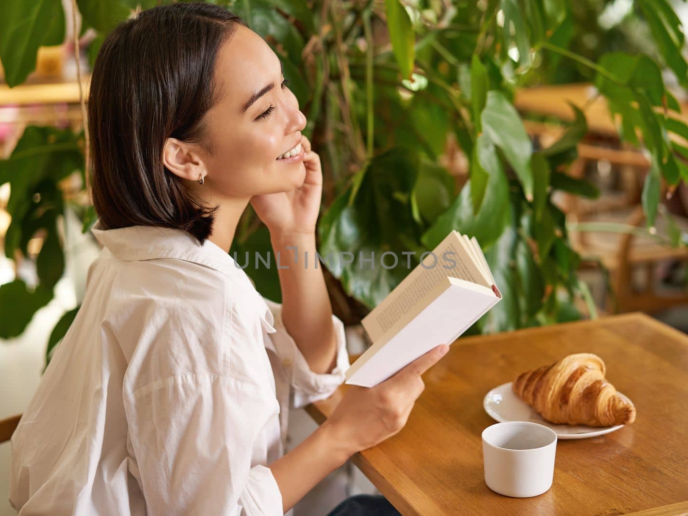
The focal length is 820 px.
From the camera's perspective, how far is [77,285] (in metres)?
3.67

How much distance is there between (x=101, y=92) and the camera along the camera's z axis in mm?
1014

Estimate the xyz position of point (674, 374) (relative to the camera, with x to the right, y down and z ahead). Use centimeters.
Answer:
(50, 18, 124)

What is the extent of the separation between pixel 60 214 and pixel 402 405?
43.5 inches

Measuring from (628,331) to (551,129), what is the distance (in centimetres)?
240

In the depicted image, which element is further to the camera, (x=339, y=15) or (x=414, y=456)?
(x=339, y=15)

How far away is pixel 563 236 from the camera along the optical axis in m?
1.71

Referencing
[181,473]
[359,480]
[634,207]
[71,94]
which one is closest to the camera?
[181,473]

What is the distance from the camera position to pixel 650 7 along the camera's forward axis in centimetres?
152

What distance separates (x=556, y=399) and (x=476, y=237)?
46 cm

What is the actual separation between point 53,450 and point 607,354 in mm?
844

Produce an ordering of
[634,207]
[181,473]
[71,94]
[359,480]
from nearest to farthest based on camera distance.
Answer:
[181,473] < [359,480] < [634,207] < [71,94]

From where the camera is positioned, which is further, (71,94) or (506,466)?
(71,94)

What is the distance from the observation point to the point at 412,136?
2.02 m

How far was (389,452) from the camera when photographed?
3.46 feet

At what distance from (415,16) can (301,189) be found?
74cm

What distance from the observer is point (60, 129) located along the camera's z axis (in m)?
1.89

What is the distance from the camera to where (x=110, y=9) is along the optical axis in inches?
56.2

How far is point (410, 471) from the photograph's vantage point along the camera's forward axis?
1.00m

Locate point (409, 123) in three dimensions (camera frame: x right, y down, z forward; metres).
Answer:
(0.16, -0.34, 2.05)

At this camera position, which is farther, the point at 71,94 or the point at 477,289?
the point at 71,94

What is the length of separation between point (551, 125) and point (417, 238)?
1.94m

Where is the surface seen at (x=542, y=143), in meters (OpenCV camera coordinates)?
(0.85, -0.49, 3.50)
